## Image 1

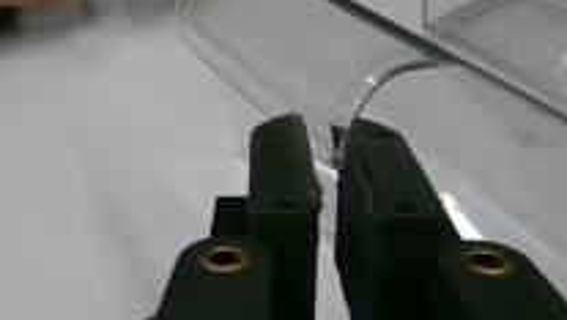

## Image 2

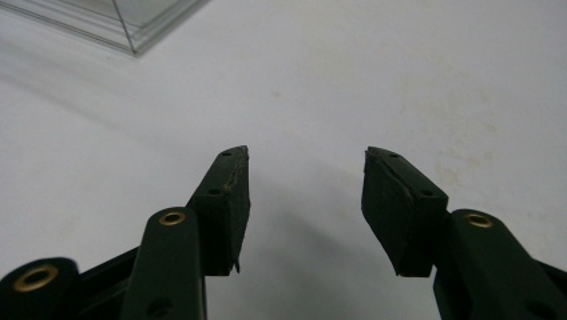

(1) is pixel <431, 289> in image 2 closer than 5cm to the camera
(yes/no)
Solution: no
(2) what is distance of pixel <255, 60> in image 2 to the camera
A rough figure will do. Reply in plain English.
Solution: The camera is separated from pixel <255, 60> in image 2 by 20cm.
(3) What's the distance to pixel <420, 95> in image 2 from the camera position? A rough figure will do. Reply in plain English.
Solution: Pixel <420, 95> in image 2 appears at a camera distance of 19cm.
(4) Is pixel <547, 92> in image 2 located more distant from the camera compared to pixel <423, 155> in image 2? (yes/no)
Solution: yes
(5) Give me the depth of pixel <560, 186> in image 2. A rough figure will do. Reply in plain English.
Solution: The camera is separated from pixel <560, 186> in image 2 by 16cm.
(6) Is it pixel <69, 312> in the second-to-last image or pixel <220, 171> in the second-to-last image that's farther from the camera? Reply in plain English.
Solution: Given pixel <69, 312> in the second-to-last image and pixel <220, 171> in the second-to-last image, the farther one from the lens is pixel <220, 171> in the second-to-last image.
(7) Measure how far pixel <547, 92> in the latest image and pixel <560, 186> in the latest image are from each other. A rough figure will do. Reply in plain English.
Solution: Straight-line distance, pixel <547, 92> in the latest image to pixel <560, 186> in the latest image: 8cm.
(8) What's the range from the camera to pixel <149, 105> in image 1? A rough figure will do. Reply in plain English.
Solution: The depth at pixel <149, 105> in image 1 is 26cm.
